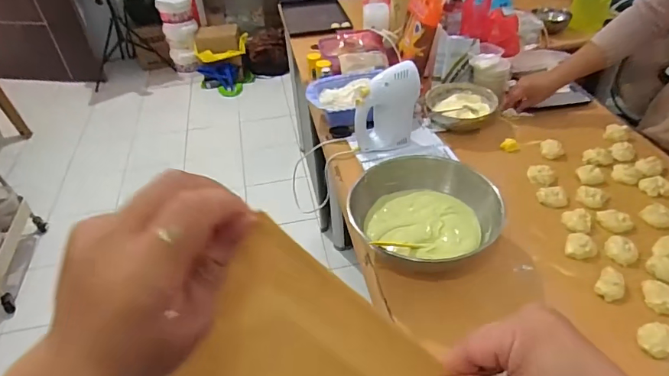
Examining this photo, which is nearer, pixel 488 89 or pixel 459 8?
pixel 488 89

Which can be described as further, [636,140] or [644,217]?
[636,140]

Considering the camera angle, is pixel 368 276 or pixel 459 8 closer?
pixel 368 276

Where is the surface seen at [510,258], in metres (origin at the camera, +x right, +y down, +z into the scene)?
(0.316, 0.127, 0.792)

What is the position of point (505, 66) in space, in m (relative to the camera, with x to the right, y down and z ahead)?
(0.438, -0.312, 1.134)

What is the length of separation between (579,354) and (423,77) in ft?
3.66

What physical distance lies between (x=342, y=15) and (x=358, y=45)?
0.55 metres

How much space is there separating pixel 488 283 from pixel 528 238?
129 millimetres

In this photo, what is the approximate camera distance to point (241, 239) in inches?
8.38

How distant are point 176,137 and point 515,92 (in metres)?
1.97

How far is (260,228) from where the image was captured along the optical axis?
21.2 centimetres

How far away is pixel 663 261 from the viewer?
2.426 ft

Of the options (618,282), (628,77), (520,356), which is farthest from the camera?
(628,77)

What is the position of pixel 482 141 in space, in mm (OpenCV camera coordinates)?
(357, -114, 1070)

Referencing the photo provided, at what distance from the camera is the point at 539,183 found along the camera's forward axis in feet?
3.03

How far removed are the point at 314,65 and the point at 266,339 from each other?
1.19m

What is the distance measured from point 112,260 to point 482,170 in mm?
923

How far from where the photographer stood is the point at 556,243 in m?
0.81

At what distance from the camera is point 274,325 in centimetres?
24.1

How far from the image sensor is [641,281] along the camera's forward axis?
0.72 meters

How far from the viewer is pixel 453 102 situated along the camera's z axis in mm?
1135

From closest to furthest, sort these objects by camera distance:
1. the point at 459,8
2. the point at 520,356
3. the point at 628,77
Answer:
the point at 520,356, the point at 459,8, the point at 628,77

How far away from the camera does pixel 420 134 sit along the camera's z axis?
1.10 metres
